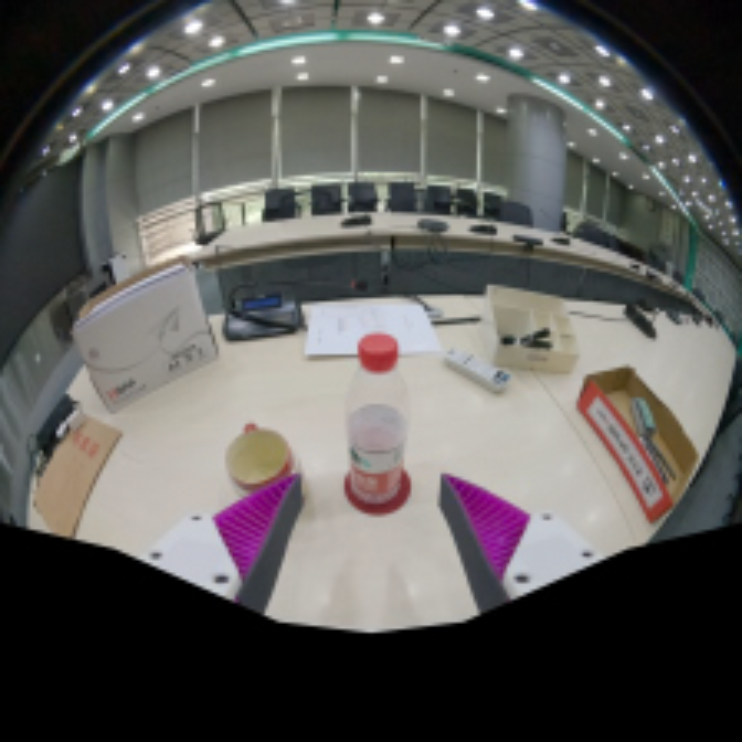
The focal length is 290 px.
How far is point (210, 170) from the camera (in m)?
3.26
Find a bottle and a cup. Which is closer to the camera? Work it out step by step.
Bottle: pixel (375, 405), depth ~ 23.6 cm
Cup: pixel (260, 458), depth ~ 32.2 cm
Compare the depths: 23.6 < 32.2
Answer: bottle
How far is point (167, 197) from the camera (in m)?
3.18
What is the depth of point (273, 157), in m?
3.54
